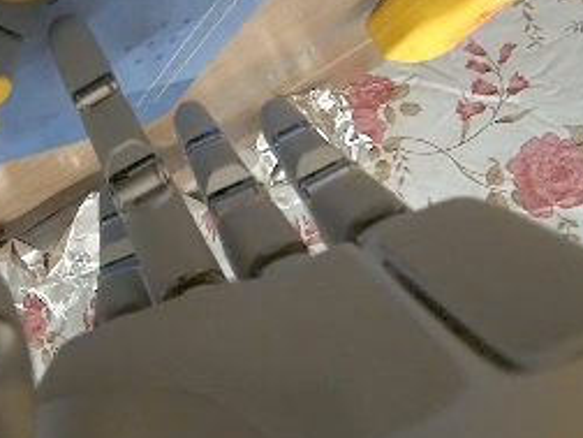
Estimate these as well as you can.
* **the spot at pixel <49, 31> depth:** 14.7 centimetres
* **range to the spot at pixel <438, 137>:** 71.3 centimetres
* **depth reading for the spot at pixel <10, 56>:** 12.4 centimetres
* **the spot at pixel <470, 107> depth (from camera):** 70.7 centimetres
